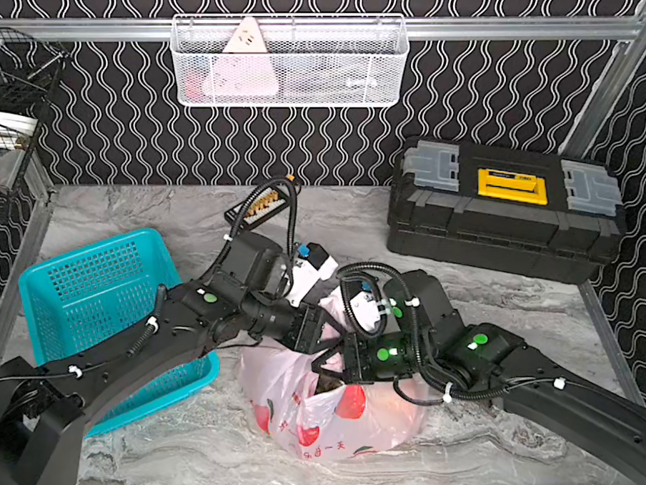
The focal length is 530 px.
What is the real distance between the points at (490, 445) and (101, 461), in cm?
62.9
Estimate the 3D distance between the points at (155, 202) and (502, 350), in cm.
83.1
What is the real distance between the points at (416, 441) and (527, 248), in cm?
41.2
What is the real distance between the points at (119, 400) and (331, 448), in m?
0.401
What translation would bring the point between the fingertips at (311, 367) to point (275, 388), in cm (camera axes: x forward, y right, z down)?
3.2, -5.2, 4.0
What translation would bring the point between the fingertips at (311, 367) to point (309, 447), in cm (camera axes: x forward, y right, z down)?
0.5, -0.3, 11.8
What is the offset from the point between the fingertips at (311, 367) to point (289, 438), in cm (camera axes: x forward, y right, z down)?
2.6, -3.1, 11.3
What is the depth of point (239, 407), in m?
0.909
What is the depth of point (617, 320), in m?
1.039
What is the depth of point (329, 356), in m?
0.752
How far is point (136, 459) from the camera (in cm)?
85.6
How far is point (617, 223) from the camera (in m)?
0.935
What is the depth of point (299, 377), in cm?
79.7
